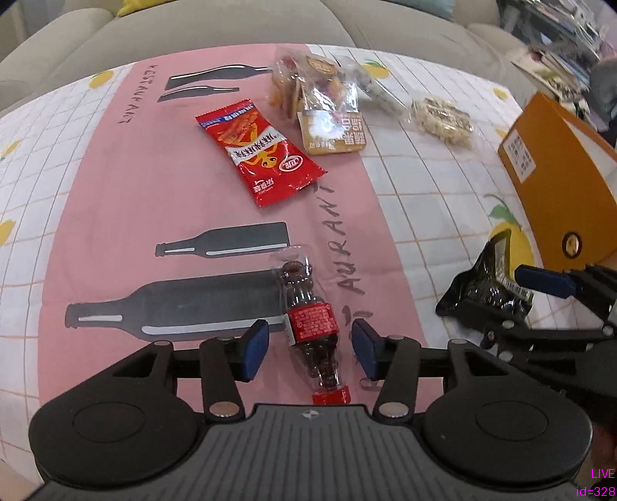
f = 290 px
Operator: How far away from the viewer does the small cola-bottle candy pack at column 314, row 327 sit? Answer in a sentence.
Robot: Its depth is about 143 millimetres.
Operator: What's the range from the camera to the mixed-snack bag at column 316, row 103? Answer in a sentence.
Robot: It's 223 millimetres away.
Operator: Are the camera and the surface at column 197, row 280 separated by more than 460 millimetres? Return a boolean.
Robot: false
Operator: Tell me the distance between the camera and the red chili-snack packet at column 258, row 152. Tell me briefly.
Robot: About 234 millimetres.
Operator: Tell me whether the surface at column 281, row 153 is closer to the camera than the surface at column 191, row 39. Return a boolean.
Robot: true
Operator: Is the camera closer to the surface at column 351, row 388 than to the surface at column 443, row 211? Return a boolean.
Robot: true
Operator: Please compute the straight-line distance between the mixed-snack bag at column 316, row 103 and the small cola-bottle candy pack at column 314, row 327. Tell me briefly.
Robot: Roughly 187 millimetres in a straight line.
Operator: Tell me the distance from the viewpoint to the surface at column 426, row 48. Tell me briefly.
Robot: 483 millimetres or so.
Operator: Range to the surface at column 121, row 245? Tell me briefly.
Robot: 188 millimetres or so.
